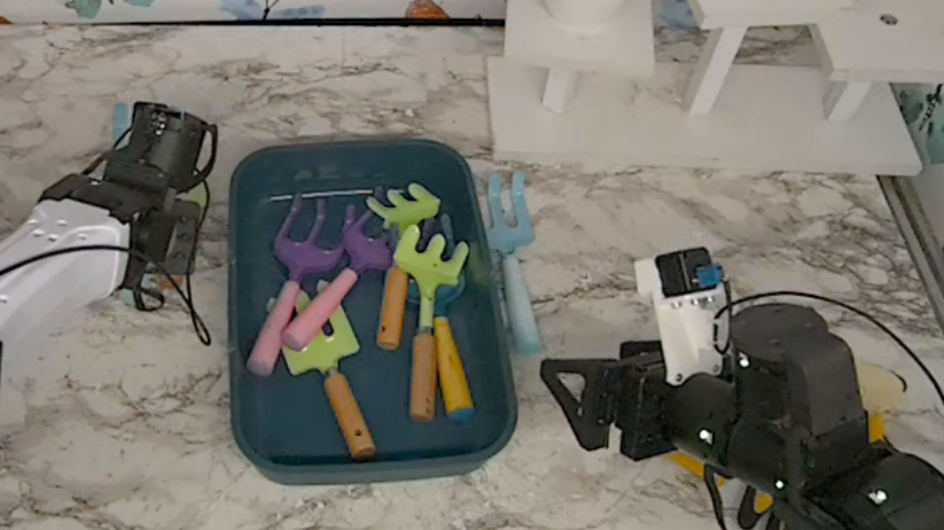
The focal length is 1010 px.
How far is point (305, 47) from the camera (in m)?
1.25
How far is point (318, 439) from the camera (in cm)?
90.7
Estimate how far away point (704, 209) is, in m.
1.08
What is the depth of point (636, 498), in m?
0.89
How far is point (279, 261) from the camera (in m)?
1.02
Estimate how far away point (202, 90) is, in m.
1.19
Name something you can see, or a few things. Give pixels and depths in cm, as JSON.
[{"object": "teal plastic storage box", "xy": [289, 427], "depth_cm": 91.6}, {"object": "purple fork pink handle", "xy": [299, 258], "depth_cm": 103.4}, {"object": "teal rake yellow handle", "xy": [455, 392], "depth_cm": 92.8}, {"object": "purple rake pink handle", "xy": [364, 248], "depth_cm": 103.9}, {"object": "white tiered plant stand", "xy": [773, 74], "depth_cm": 121.5}]
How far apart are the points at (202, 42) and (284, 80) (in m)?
0.12
